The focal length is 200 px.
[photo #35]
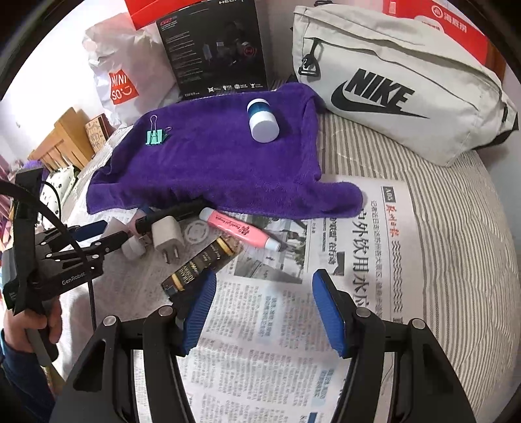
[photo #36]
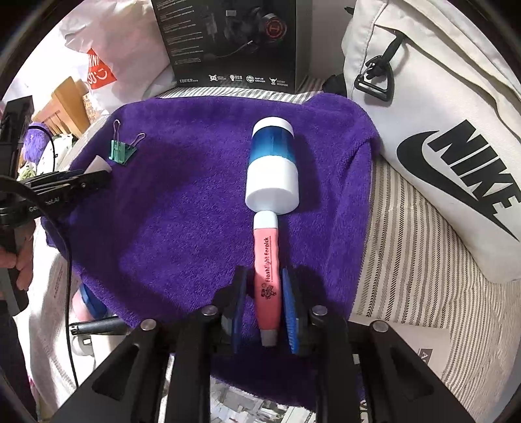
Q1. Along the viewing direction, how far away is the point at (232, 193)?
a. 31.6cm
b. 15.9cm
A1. b.

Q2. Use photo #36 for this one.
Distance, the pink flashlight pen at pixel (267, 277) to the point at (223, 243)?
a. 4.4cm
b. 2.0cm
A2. a.

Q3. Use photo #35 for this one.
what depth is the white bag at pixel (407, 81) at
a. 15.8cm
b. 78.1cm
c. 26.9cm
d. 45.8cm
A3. a.

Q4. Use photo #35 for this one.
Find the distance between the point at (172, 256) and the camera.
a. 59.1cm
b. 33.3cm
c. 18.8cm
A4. c.

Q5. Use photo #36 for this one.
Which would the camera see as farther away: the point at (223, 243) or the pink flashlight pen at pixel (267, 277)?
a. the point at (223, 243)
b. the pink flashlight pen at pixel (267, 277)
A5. a.

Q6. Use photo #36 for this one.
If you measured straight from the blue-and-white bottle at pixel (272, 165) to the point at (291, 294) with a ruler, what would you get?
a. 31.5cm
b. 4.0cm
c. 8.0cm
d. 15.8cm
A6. c.

